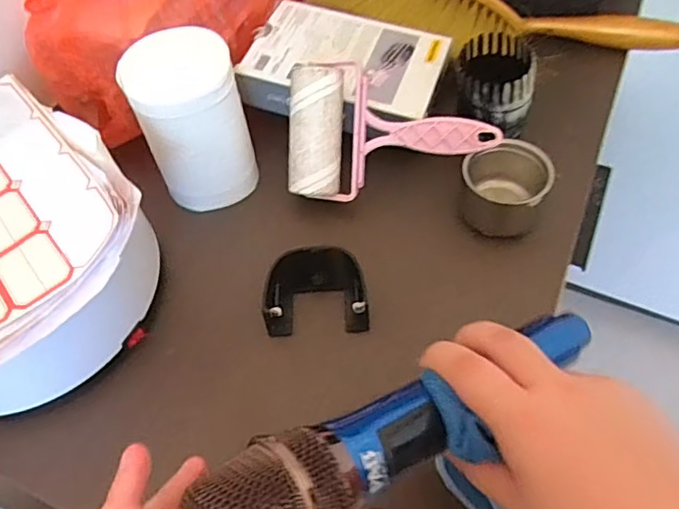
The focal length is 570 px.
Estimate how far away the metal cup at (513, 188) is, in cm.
45.1
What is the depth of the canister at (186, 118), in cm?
45.0
